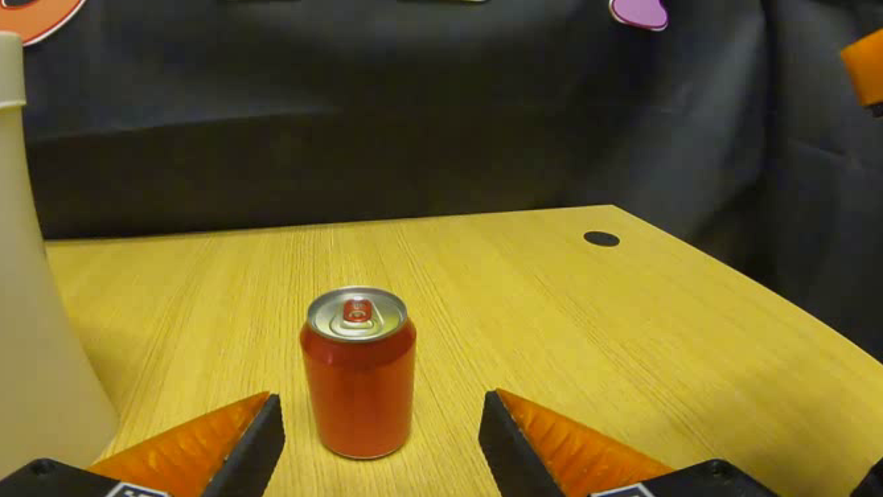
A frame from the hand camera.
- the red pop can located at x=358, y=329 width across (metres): 0.054
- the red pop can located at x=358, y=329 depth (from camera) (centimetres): 19.7
